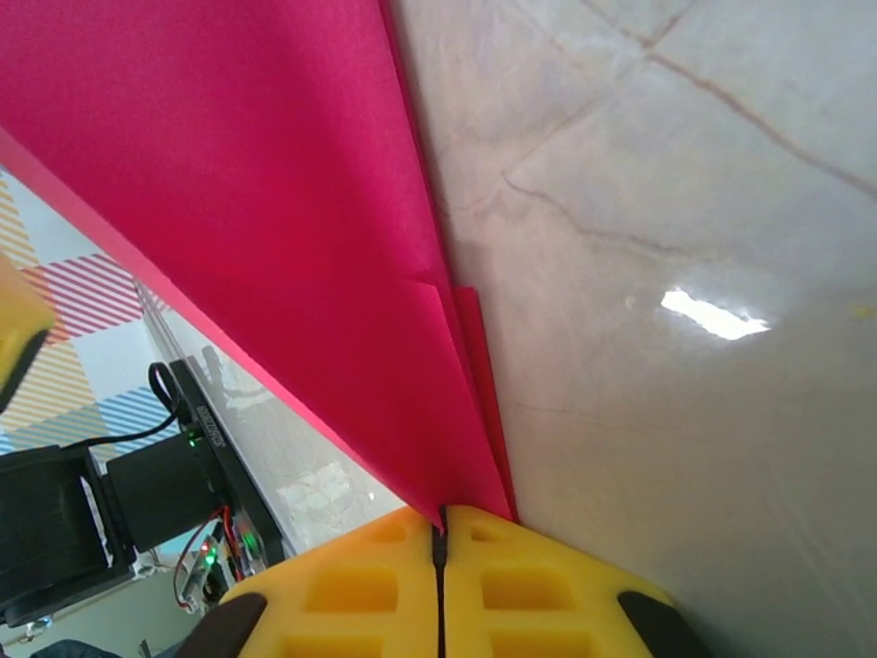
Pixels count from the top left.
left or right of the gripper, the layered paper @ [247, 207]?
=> left
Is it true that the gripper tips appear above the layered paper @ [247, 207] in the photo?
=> no
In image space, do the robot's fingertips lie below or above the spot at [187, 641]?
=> above
